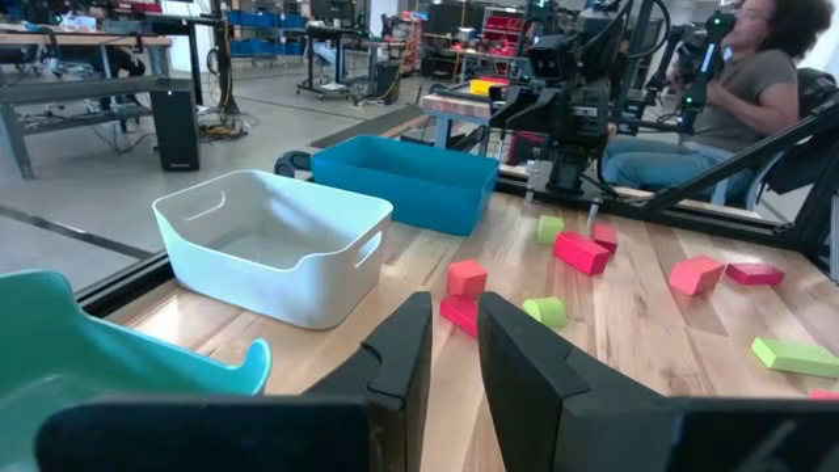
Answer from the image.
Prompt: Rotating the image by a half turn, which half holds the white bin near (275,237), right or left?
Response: right

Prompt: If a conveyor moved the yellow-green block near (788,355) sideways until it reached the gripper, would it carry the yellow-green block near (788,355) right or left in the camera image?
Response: left

